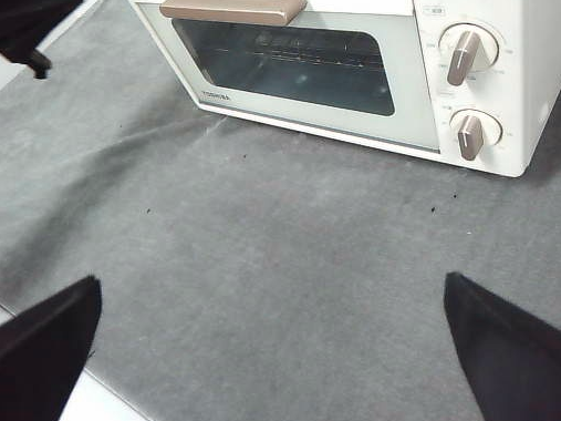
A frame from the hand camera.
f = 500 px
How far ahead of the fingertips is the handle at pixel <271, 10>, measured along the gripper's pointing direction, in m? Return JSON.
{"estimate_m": 0.265}
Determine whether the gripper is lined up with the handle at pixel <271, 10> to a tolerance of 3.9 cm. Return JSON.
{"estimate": false}
